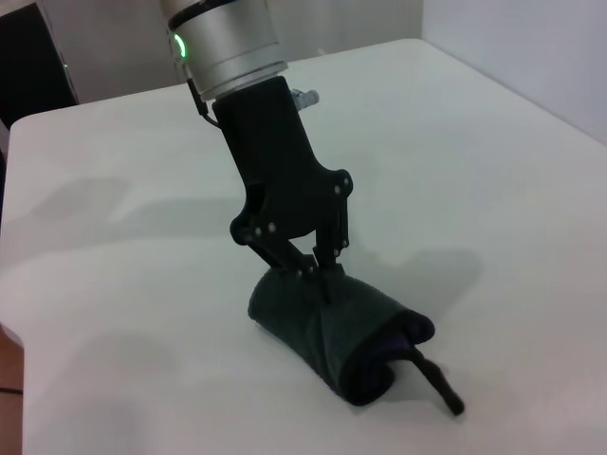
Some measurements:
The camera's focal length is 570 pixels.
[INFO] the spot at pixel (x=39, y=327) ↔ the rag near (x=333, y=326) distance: 234 millimetres.
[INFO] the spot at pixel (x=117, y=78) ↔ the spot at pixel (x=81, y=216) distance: 1318 millimetres.
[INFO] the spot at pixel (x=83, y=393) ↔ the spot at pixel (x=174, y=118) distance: 403 millimetres.
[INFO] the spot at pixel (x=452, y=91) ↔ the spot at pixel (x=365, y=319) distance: 442 millimetres.
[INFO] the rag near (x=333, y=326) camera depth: 368 millimetres.
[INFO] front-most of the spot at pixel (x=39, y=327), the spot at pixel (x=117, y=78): The spot at pixel (x=39, y=327).
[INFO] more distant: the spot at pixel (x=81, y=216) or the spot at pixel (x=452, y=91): The spot at pixel (x=452, y=91).
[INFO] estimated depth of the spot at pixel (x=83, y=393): 391 millimetres.
